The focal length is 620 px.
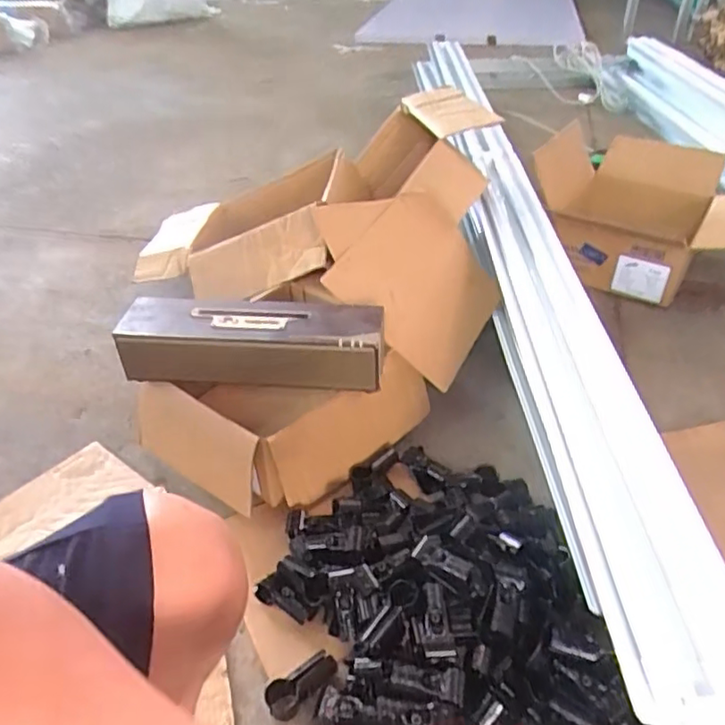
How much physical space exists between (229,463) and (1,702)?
0.637m

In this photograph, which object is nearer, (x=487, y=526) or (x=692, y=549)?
(x=692, y=549)

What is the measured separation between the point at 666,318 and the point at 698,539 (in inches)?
28.10

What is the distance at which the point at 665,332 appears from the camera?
1.270 meters

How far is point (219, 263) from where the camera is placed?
1.260 metres

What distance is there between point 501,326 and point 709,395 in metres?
0.406

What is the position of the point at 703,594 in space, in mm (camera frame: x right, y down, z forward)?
(352, 239, 641)

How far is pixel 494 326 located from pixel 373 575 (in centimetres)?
54.6

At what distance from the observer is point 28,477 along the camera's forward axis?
981 mm

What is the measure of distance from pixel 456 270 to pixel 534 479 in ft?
1.628

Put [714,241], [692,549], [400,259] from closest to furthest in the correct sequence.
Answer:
[692,549] < [400,259] < [714,241]

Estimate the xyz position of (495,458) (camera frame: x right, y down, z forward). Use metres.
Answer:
(0.203, 0.146, 0.945)

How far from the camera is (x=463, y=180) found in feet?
4.145

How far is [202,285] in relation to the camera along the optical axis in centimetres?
132.5

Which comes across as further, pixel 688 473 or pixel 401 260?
pixel 401 260

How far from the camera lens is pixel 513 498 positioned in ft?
2.893

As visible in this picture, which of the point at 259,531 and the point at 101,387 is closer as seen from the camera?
the point at 259,531

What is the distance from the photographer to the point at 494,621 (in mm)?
681

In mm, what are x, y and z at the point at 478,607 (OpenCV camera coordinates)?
(130, 276, 699)

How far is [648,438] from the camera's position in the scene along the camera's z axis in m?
0.851

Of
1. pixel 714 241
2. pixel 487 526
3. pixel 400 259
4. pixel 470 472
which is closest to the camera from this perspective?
pixel 487 526

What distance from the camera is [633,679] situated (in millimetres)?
521

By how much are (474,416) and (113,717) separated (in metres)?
0.802
